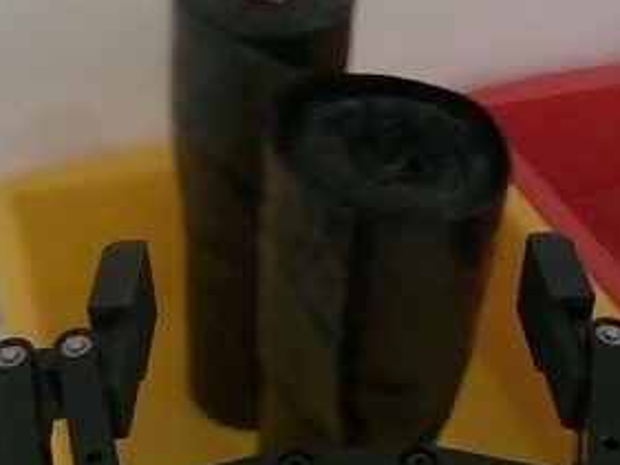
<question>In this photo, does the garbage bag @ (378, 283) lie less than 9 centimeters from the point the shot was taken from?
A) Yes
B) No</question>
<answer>B</answer>
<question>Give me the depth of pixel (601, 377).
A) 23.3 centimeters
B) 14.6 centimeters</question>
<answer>B</answer>
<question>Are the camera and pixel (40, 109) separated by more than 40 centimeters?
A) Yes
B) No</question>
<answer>B</answer>
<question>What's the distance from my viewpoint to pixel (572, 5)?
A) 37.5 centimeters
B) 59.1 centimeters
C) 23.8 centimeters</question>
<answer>A</answer>
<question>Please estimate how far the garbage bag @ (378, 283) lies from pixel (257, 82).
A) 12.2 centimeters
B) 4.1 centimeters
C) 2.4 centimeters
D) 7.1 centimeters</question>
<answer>D</answer>
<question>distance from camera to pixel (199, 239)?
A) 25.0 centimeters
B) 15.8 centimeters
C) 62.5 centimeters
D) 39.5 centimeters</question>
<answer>A</answer>
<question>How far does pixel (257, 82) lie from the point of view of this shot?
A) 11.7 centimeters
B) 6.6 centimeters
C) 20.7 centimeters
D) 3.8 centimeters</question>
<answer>C</answer>
